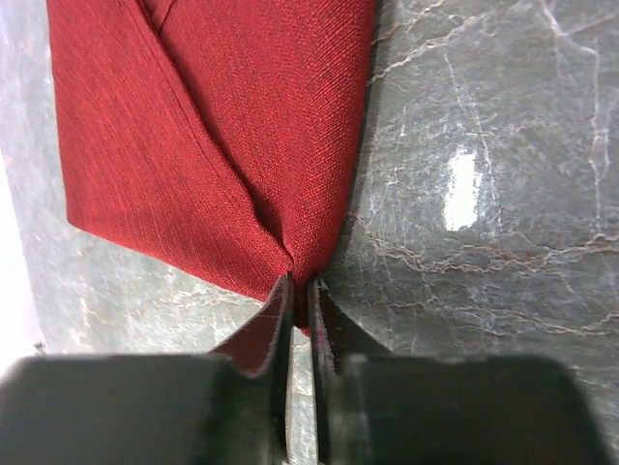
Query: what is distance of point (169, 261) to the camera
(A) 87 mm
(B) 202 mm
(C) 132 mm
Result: (B) 202 mm
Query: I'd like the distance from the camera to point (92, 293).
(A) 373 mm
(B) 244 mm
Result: (A) 373 mm
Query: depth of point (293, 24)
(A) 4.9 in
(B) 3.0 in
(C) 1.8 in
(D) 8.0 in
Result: (A) 4.9 in
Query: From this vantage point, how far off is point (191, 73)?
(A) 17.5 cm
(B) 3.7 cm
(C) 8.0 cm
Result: (A) 17.5 cm
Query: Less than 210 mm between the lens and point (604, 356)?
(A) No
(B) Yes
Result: (B) Yes
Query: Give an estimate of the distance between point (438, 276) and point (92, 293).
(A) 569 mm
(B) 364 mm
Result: (B) 364 mm
